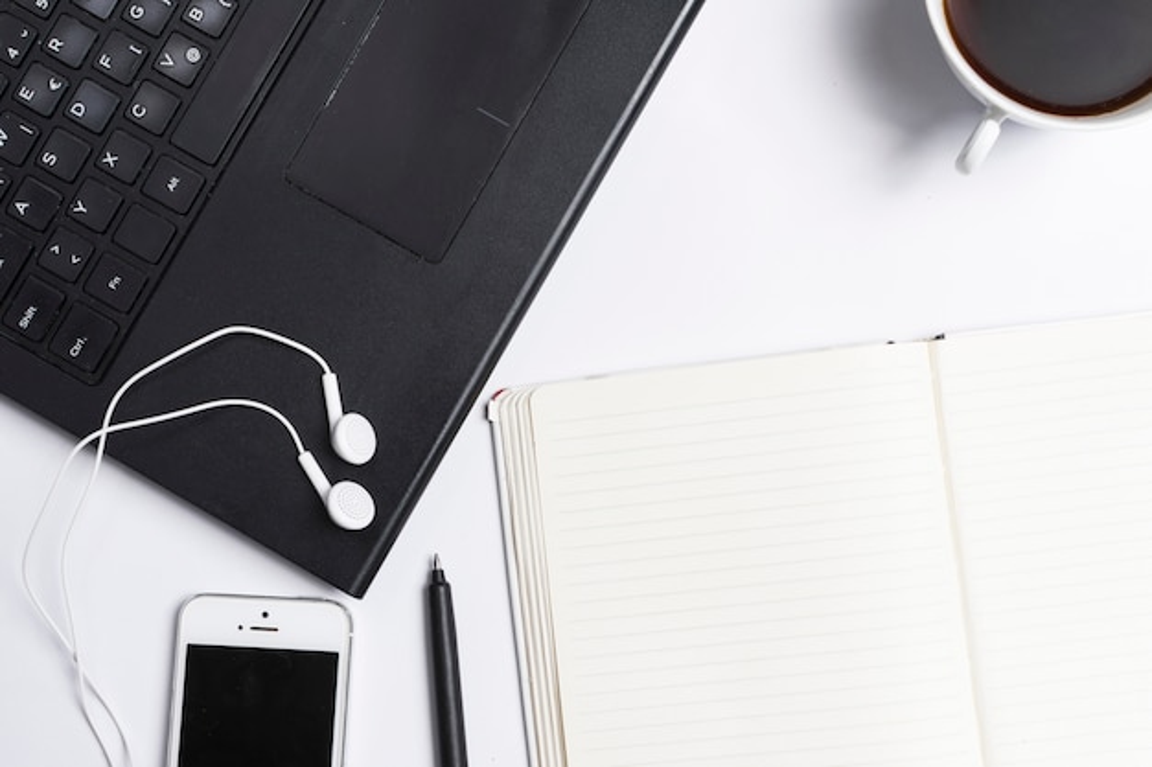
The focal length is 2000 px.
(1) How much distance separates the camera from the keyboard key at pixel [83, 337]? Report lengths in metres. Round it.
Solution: 0.64 m
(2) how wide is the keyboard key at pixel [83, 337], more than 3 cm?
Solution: Nope
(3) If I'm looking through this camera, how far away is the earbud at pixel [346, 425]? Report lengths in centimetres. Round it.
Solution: 64 cm
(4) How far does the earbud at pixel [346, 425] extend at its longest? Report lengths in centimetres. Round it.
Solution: 3 cm
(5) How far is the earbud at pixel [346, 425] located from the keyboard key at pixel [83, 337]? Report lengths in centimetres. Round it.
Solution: 9 cm
